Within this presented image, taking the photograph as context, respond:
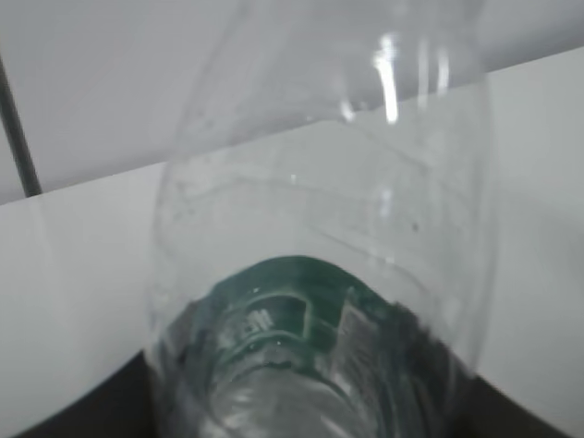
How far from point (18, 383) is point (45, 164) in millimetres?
130

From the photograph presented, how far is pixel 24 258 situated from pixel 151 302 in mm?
68

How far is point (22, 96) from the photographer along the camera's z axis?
0.227 m

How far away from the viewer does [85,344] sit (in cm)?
18.5

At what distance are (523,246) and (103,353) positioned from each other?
219 millimetres

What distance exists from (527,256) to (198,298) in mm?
176

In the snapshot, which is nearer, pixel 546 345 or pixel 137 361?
pixel 137 361

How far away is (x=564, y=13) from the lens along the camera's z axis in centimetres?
54.2

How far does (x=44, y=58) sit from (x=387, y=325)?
0.212 meters

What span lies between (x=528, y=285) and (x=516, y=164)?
127mm

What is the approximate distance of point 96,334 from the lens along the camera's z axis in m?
0.189

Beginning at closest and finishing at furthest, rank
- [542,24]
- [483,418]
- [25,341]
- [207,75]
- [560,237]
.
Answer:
[483,418]
[25,341]
[560,237]
[207,75]
[542,24]

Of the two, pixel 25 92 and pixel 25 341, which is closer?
pixel 25 341

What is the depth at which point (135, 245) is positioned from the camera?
23.1cm

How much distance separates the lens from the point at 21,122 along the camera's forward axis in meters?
0.234

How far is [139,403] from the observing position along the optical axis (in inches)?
2.93

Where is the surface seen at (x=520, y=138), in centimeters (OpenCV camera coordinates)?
(18.1, -6.4, 36.1)

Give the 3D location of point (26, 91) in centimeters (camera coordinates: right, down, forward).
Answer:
(-13.3, -6.4, 22.7)

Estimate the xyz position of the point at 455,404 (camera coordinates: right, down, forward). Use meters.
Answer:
(0.027, 0.030, 0.076)

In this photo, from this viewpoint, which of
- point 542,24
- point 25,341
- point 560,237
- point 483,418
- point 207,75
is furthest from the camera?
point 542,24

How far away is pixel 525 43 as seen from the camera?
0.526 metres

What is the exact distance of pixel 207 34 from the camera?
27.0cm

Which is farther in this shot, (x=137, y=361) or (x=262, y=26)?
(x=262, y=26)
